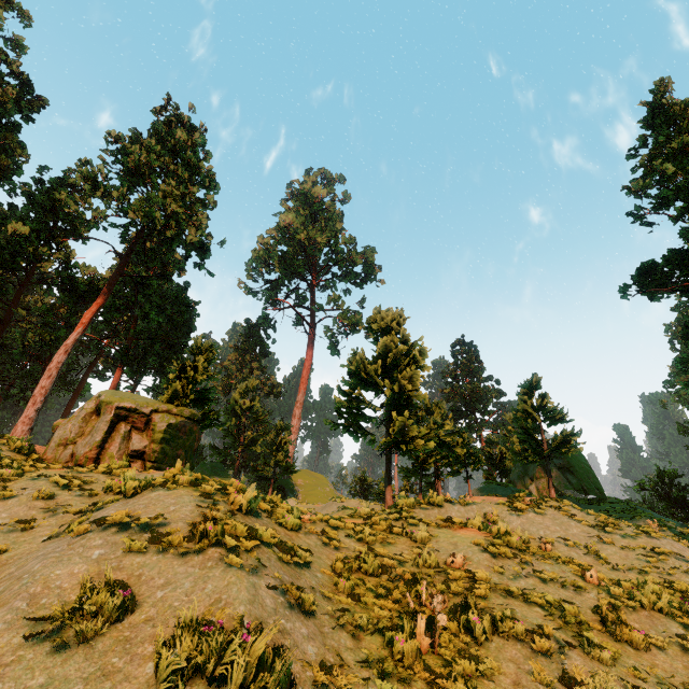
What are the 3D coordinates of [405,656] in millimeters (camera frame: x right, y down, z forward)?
(811, 4156, 4594)

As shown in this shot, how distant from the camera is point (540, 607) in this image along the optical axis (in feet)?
21.0

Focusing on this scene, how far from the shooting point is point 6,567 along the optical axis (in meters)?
5.14

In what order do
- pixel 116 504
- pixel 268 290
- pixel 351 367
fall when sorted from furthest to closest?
pixel 268 290 → pixel 351 367 → pixel 116 504

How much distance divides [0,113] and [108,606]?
127 ft

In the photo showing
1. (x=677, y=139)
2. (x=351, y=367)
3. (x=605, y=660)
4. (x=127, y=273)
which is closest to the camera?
(x=605, y=660)

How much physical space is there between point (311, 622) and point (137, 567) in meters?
2.59

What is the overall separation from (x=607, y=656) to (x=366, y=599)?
11.9 feet

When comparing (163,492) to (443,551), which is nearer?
(163,492)

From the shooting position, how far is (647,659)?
18.4ft

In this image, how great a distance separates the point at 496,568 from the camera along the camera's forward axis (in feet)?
24.7

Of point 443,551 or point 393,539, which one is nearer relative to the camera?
point 443,551

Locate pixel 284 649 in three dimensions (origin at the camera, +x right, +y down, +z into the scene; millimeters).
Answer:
(-650, 3319, 3746)

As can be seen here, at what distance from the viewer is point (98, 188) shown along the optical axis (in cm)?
2392

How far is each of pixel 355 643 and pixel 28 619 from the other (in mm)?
3943

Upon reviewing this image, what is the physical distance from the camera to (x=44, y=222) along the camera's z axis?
98.4 ft

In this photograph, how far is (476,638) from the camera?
539cm

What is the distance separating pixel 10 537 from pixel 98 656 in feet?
13.8

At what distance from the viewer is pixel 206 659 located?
350cm

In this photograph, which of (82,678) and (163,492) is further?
(163,492)

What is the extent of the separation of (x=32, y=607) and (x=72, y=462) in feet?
26.8

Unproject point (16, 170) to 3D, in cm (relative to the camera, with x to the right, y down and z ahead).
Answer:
(-2569, -1363, 2700)

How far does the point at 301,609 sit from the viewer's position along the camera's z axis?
15.6 feet
